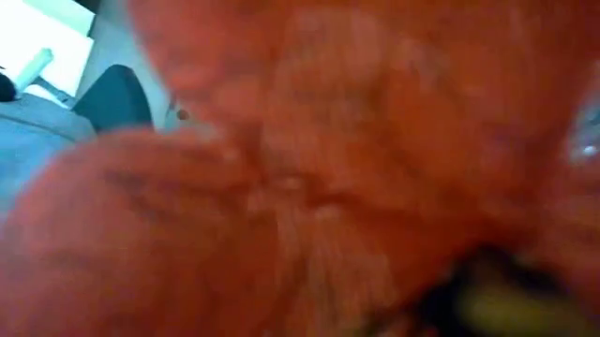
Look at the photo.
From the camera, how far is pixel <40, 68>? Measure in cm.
I'd say 127.3 cm.

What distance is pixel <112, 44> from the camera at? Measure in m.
The depth is 2.557 m.

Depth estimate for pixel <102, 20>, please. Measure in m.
Roughly 2.781 m.

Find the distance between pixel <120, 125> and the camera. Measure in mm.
Estimated at 1223 mm.

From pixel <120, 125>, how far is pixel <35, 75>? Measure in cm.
The distance is about 44.5 cm.

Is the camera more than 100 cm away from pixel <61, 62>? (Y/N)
Y

